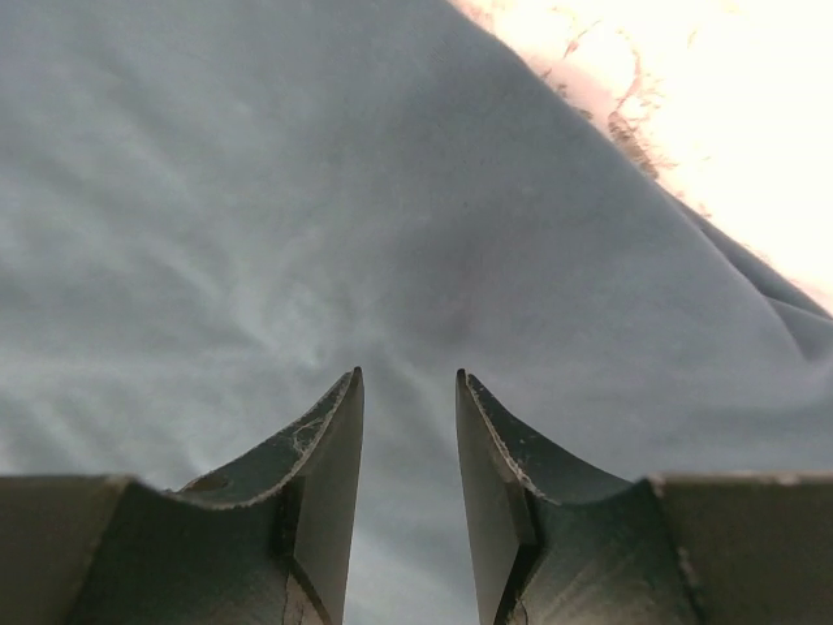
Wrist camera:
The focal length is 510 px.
The cloth at pixel (x=262, y=198) — how far ahead of the fingertips along the approach axis?
[1] 5.6 cm [2] 3.5 cm
[2] 3.5 cm
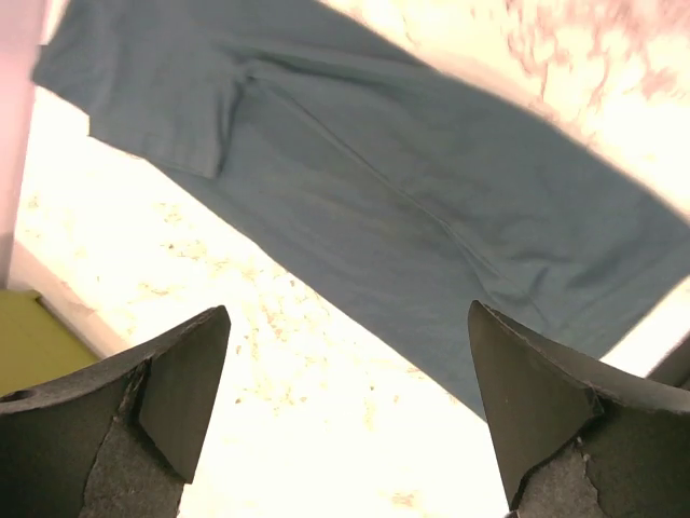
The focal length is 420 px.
The t-shirt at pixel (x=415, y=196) — how far ahead of the fingertips along the approach axis?
[1] 10.7 cm [2] 18.9 cm [3] 6.1 cm [4] 3.4 cm
[2] 18.9 cm
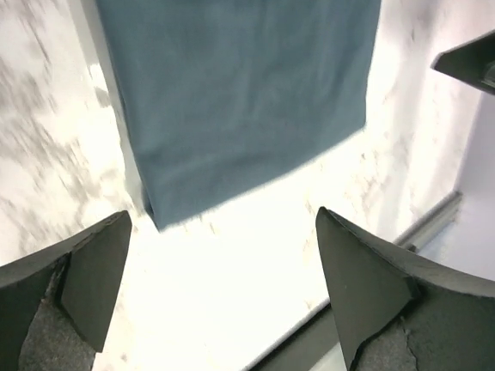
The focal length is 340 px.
The slate blue-grey t-shirt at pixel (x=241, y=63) — how far ahead of the fingertips along the approach axis?
[1] 24.3 cm [2] 12.6 cm
[2] 12.6 cm
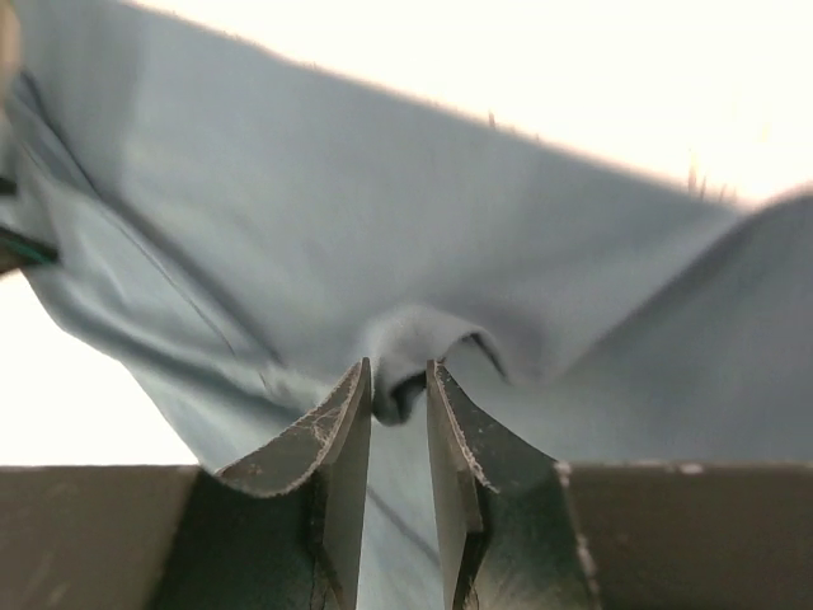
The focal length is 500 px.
The slate blue-grey t-shirt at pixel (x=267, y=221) — how far ahead of the fingertips along the approach axis?
[1] 7.1 cm [2] 2.3 cm [3] 12.4 cm [4] 4.0 cm
[3] 12.4 cm
